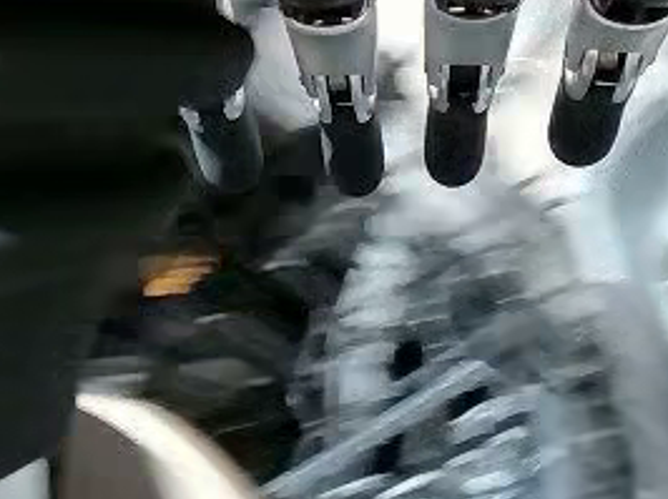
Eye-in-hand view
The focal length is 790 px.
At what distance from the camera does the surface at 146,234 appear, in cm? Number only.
7.8
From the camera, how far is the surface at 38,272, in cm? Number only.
7.3
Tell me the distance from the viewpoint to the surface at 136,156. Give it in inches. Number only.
2.9
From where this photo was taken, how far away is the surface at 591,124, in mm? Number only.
172
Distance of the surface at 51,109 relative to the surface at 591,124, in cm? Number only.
13.1
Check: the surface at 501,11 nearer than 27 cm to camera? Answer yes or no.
Yes
